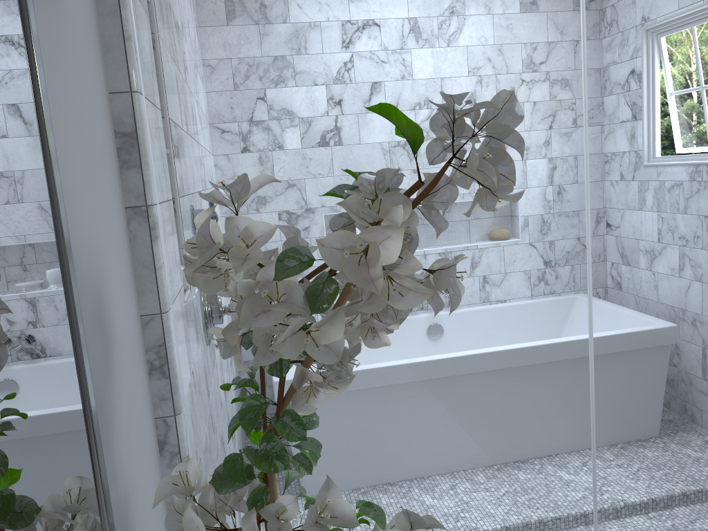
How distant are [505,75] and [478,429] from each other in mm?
3162

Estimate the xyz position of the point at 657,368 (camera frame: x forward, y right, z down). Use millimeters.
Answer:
(3820, 1889, 640)

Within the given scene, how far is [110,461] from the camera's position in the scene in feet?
2.15

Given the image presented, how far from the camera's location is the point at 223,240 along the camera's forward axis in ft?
2.00

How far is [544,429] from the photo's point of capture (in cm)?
379

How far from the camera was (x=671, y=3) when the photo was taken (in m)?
4.81

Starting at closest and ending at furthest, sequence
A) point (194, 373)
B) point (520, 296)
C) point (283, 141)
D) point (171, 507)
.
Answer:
point (171, 507) < point (194, 373) < point (520, 296) < point (283, 141)

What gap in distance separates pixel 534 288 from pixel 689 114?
1745mm

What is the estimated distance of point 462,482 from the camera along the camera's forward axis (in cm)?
372

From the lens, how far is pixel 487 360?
159 inches

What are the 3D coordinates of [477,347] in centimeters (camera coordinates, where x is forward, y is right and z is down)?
(473, 95, 63)

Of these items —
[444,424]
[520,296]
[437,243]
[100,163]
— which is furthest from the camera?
[437,243]

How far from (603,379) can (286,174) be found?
3180mm

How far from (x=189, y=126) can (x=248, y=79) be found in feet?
4.40

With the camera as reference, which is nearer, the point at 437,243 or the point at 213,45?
the point at 437,243

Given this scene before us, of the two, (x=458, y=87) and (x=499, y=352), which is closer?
(x=499, y=352)

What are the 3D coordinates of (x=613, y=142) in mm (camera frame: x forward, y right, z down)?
(5040, 2134, -1014)

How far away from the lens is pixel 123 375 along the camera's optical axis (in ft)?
2.50

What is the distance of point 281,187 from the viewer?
5.55m

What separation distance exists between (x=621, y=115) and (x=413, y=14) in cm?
207

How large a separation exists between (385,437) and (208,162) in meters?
2.74

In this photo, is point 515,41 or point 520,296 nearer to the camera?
point 520,296

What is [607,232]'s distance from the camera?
490 cm
